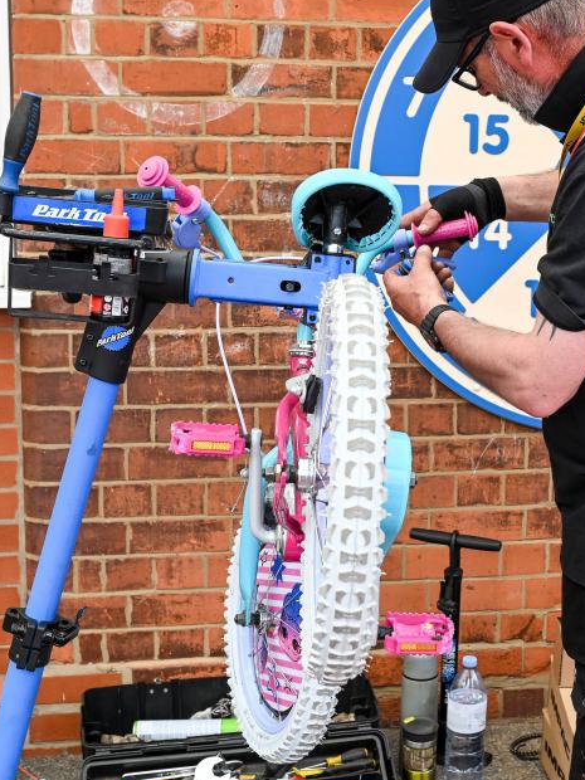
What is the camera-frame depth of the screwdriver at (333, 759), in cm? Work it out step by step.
Opposite edges: (286, 772), (379, 761)
True span parallel to the image plane ≈ 25.6 cm
Apparent span = √((379 − 286)² + (772 − 761)²) = 94 px
Focal length ≈ 1130 px
Distance = focal length × true span ÷ apparent span = 1130 × 25.6 ÷ 94 = 307.7 cm
